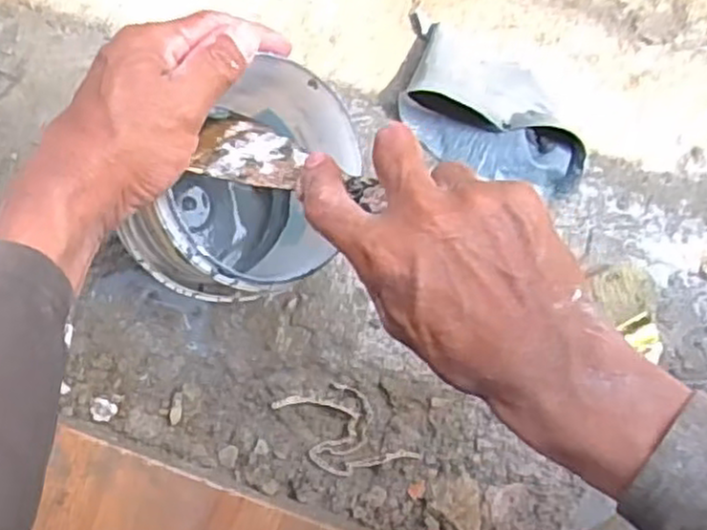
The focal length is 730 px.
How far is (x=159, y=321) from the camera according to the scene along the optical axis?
0.494 meters

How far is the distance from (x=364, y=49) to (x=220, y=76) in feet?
0.811

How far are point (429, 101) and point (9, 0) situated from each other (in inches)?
12.38

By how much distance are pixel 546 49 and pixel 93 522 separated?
1.625 ft

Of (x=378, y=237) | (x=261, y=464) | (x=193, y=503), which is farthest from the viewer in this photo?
(x=261, y=464)

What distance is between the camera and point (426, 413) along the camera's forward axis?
54.2 centimetres

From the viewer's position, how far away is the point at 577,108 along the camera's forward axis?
0.608m

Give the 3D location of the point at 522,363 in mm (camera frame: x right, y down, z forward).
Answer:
(70, 41, 311)

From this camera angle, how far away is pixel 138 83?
32.9 centimetres

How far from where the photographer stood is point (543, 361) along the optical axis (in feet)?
1.015

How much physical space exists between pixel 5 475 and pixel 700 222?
1.811ft

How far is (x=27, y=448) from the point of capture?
0.271 metres

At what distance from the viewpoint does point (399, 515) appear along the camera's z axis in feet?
1.767

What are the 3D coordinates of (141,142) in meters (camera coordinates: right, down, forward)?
(-0.096, -0.055, 0.329)

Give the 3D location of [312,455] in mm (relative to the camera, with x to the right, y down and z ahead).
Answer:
(-29, 137, 520)

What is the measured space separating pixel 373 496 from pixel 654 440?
0.282m

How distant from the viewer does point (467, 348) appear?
31.8 centimetres

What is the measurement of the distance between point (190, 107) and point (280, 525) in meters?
0.280

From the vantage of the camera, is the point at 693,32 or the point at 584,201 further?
the point at 693,32

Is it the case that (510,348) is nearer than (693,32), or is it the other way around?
(510,348)

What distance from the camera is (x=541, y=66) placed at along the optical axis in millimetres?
606

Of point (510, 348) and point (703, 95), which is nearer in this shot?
point (510, 348)

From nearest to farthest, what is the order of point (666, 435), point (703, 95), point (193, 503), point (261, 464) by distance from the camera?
point (666, 435), point (193, 503), point (261, 464), point (703, 95)
